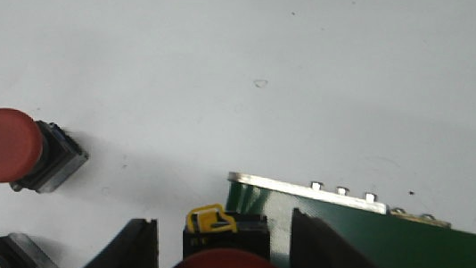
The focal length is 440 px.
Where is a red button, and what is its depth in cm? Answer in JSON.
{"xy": [3, 140], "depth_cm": 22.2}
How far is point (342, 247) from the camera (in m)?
0.103
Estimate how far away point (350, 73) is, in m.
0.307
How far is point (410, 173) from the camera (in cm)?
29.5
